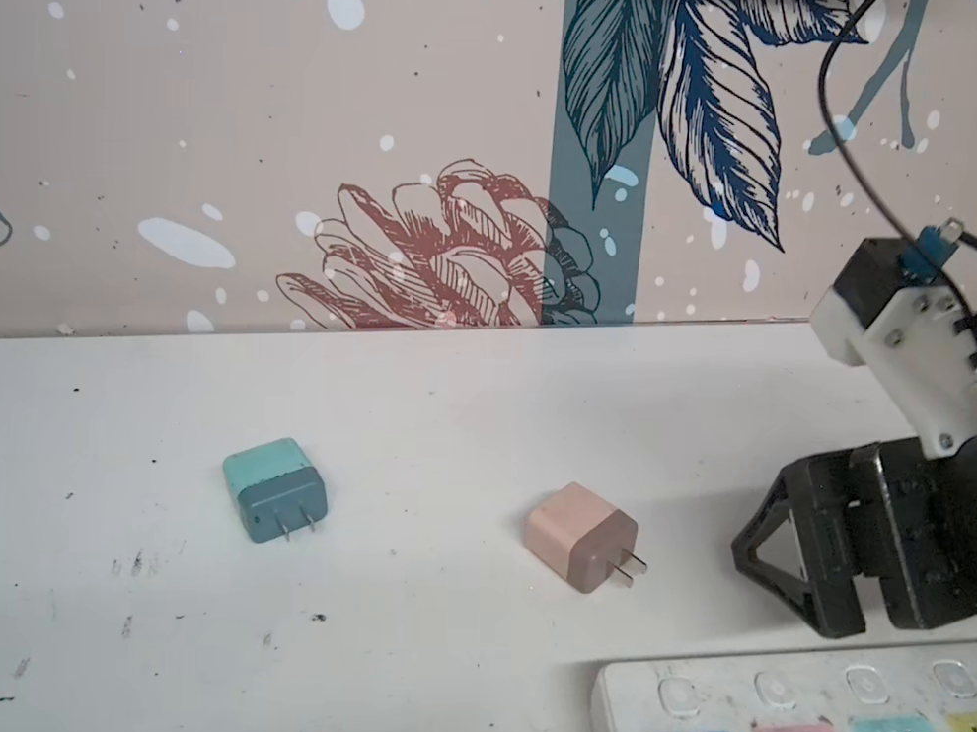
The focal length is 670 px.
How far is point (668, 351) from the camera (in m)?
0.545
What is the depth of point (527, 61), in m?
0.491
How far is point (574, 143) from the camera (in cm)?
52.9
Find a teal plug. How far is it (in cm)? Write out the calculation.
Position in the image: (276, 484)
Opposite edges: (262, 445), (291, 529)
Size in pixels = sqrt((291 - 262)**2 + (529 - 445)**2) = 89 px
Physical size ~ 4.6 cm
Distance from the camera = focal length * physical size / size in pixels = 670 * 4.6 / 89 = 34.6 cm
